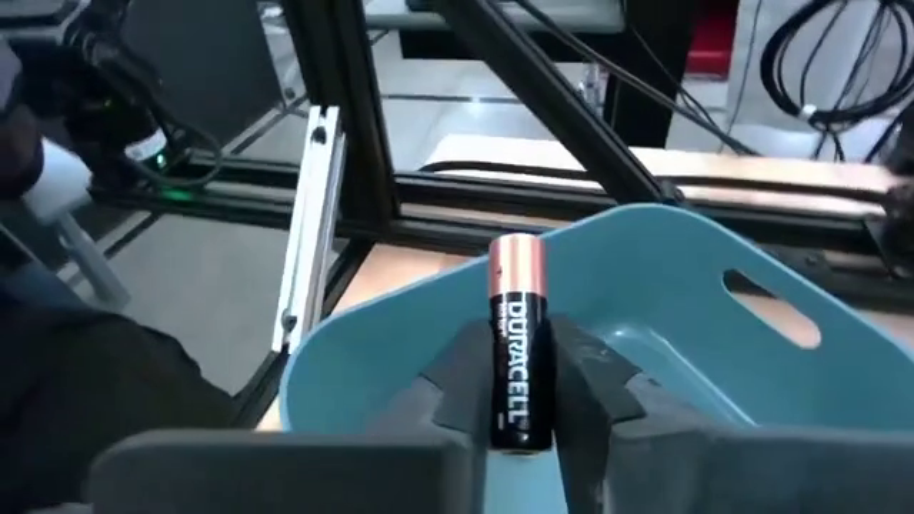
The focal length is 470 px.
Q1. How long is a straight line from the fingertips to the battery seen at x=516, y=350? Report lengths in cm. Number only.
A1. 1.8

